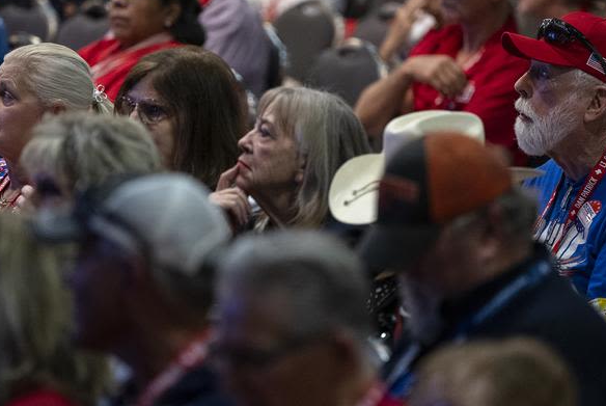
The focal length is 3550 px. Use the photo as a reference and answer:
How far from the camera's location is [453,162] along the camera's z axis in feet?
19.9

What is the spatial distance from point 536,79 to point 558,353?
11.4 feet

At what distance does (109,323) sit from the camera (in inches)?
220

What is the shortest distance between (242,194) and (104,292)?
3.36 meters

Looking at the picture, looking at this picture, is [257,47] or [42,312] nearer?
[42,312]

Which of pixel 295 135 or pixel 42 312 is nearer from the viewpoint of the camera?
pixel 42 312

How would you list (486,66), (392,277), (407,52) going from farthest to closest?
(407,52)
(486,66)
(392,277)

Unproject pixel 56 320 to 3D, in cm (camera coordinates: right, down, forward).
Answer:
(-41, 20, 594)

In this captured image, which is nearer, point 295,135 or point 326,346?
point 326,346

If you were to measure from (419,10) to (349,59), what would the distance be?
1493 millimetres

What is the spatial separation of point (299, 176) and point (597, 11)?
15.0 ft

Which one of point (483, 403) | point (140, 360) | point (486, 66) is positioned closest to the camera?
point (483, 403)

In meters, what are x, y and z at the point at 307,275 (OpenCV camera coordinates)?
(0.01, 0.10, 5.08)

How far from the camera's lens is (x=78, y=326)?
560 cm

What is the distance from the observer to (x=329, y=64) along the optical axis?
13.0 m

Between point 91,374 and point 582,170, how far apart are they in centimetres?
337

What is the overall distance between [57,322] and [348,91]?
271 inches

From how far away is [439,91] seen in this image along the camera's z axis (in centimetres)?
1195

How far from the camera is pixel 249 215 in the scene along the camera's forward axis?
9.11 meters

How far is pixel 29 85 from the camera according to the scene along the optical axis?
9267 mm

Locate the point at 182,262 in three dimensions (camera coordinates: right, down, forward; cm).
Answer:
(-19, 9, 555)

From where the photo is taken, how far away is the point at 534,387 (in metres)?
4.84

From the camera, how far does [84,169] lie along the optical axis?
6.67 meters
